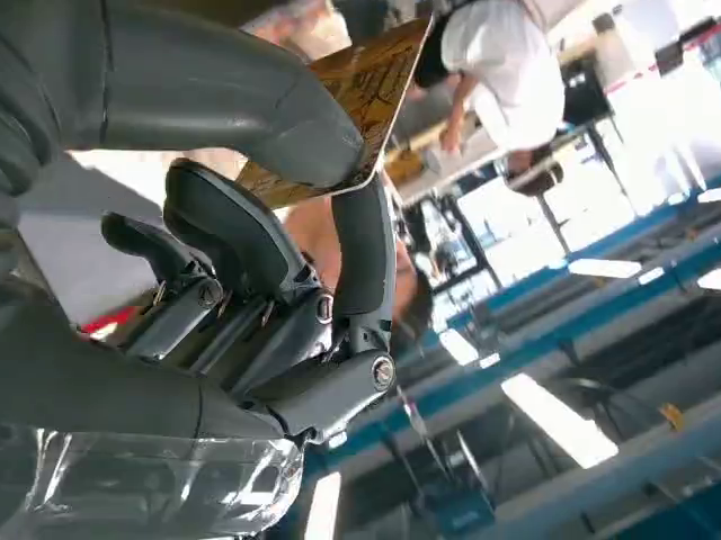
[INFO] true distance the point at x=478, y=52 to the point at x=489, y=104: 0.21 metres
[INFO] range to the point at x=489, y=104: 2.05 metres
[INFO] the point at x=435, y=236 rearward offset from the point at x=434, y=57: 2.32 metres
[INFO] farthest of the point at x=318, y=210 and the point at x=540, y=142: the point at x=540, y=142
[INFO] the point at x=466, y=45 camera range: 2.03 metres
